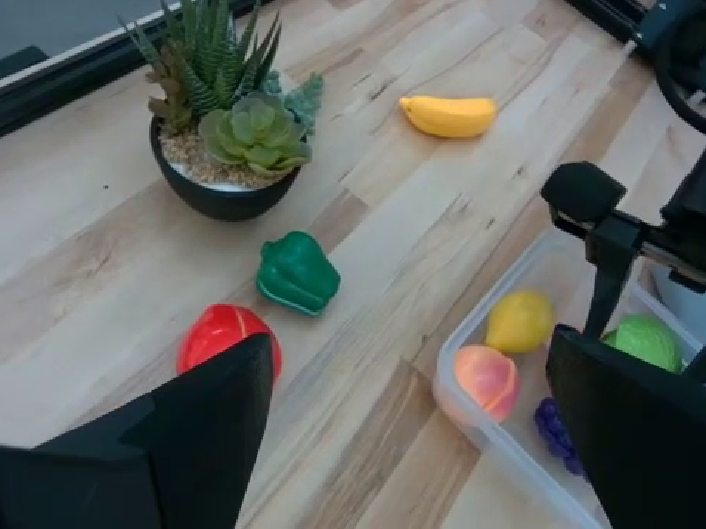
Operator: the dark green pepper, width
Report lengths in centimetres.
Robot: 5.4
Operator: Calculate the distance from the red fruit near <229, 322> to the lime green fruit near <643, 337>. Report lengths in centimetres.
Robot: 24.1
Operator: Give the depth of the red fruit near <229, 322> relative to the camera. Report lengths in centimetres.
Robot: 27.8
